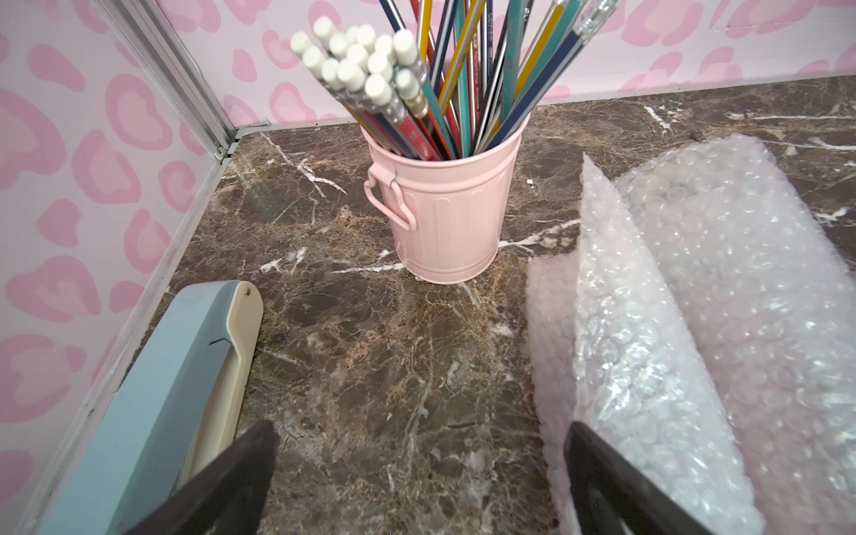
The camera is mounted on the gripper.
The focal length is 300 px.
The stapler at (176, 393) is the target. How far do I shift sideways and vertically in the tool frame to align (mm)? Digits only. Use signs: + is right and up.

(-132, -44)

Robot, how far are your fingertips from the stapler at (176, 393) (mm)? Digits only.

150

